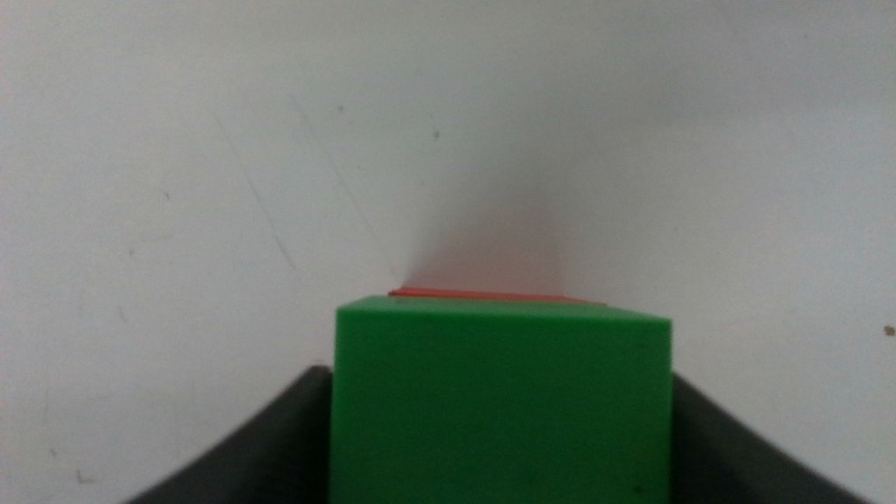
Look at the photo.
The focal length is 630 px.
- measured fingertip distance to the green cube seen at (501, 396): 1.3 inches
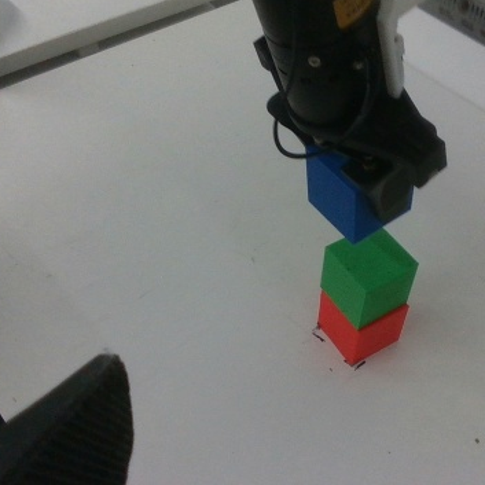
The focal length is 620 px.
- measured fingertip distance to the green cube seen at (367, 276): 12.8 inches
